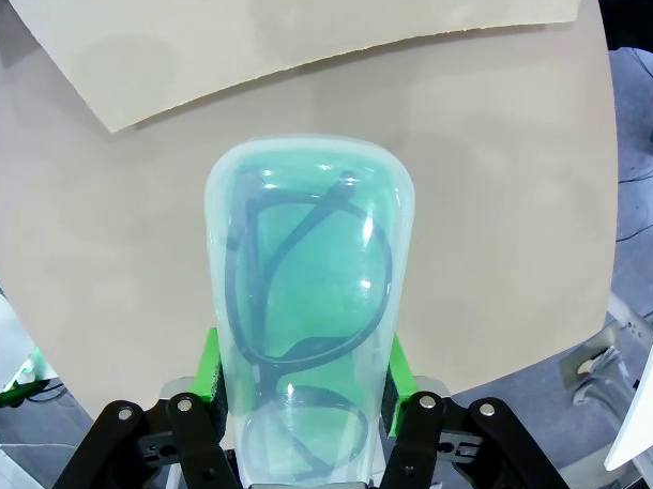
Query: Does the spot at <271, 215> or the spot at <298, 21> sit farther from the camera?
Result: the spot at <298, 21>
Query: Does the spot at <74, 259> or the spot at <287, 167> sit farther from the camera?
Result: the spot at <74, 259>
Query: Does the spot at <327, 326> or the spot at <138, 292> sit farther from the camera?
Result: the spot at <138, 292>
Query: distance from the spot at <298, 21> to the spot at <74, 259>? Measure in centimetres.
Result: 26.0 centimetres
